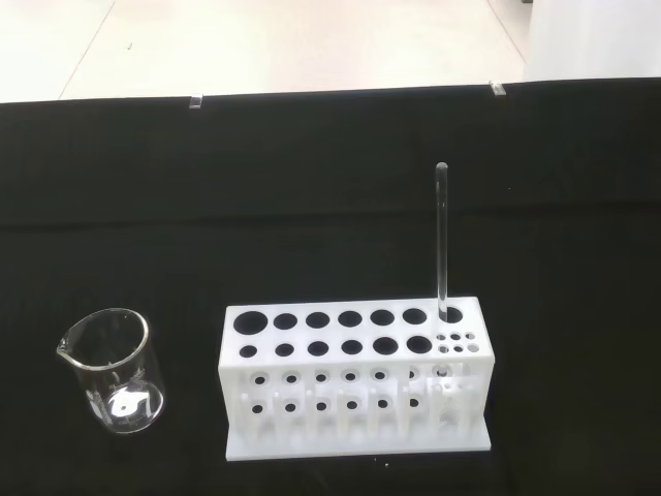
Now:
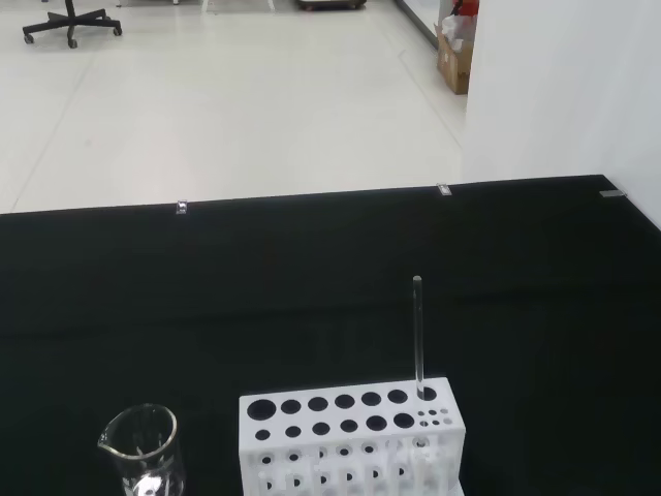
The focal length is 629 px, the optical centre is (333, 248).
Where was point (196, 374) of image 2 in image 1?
[192, 281]
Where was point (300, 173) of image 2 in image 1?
[346, 84]
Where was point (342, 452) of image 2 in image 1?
[348, 376]
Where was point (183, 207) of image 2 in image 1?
[198, 100]
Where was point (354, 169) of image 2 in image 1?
[405, 82]
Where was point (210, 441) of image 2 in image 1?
[198, 355]
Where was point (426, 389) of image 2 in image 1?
[449, 309]
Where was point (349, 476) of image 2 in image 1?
[353, 405]
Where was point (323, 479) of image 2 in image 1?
[322, 406]
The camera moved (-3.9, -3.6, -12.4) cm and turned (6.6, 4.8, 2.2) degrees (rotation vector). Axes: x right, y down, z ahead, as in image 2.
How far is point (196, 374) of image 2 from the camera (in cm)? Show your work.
Same point in image 1: (192, 281)
Lens distortion: small
Corrected for the turn = (192, 281) rotated by (-6.6, -4.8, -2.2) degrees = (136, 363)
Disparity in x = 136 − 196 = -60 px
Pixels from centre = 136 − 333 = -197 px
Depth = (focal length × move right − pixels from centre × move ahead) / disparity = (629 × (-3.9) − (-197) × (-12.4)) / (-60) = (-2453.1 − 2442.8) / (-60) = -4895.9 / (-60) = 81.6 cm
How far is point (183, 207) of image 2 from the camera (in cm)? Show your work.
Same point in image 1: (198, 100)
Lens distortion: small
Corrected for the turn = (198, 100) rotated by (-6.6, -4.8, -2.2) degrees = (141, 179)
Disparity in x = 141 − 183 = -42 px
Pixels from centre = 141 − 333 = -192 px
Depth = (focal length × move right − pixels from centre × move ahead) / disparity = (629 × (-3.9) − (-192) × (-12.4)) / (-42) = (-2453.1 − 2380.8) / (-42) = -4833.9 / (-42) = 115.1 cm
